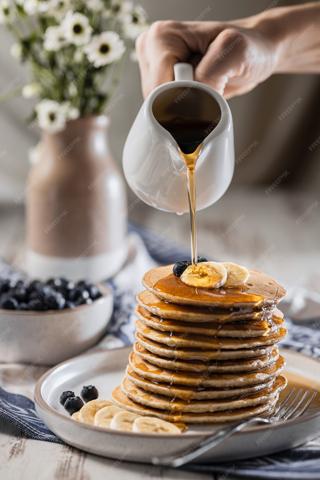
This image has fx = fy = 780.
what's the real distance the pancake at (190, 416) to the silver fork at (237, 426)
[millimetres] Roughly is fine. 45
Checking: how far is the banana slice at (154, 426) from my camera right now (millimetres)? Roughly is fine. 484
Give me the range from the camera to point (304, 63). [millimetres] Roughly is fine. 768
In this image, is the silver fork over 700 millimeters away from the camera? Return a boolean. False
